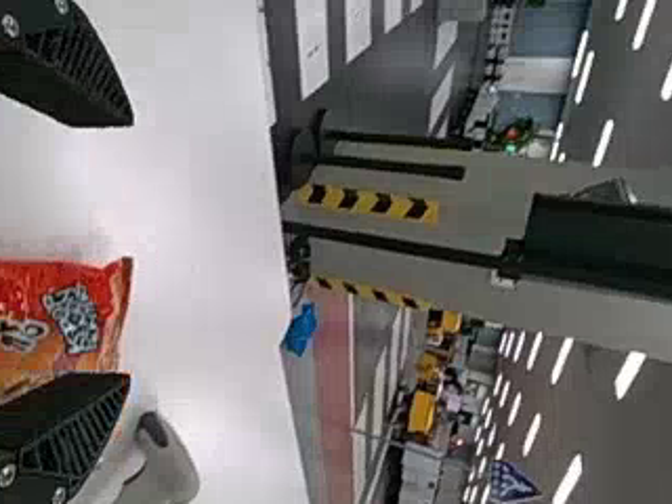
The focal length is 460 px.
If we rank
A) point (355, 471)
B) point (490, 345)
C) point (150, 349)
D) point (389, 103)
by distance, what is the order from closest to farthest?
point (150, 349)
point (389, 103)
point (355, 471)
point (490, 345)

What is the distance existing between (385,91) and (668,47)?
402.6 centimetres

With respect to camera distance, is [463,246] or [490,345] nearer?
[463,246]

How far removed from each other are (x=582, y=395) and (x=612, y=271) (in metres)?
6.141

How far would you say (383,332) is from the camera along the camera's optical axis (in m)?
5.977

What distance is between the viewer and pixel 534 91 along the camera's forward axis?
14.173 metres

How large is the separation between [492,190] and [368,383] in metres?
3.816

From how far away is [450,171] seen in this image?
7.441 feet

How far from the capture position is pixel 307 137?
255.5 cm

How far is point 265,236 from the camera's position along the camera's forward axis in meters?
0.654

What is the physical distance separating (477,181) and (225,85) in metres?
2.369

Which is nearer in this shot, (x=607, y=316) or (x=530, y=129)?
(x=607, y=316)

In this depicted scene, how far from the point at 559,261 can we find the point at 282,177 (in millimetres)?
1422

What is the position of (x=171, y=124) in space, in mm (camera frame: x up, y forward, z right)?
(123, 428, -160)

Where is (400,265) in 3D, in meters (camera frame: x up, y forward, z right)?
(-0.078, 2.657, 0.361)

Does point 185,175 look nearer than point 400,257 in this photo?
Yes

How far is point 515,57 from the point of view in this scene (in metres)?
13.994

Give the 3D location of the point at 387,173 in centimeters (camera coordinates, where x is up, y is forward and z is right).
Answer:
(46.0, 268.8, 29.4)

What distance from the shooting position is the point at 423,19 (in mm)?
5018

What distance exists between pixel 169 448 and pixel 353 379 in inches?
189.15

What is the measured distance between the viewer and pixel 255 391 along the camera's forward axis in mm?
729

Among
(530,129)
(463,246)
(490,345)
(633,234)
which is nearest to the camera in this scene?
(633,234)

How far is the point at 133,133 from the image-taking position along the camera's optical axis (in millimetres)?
384
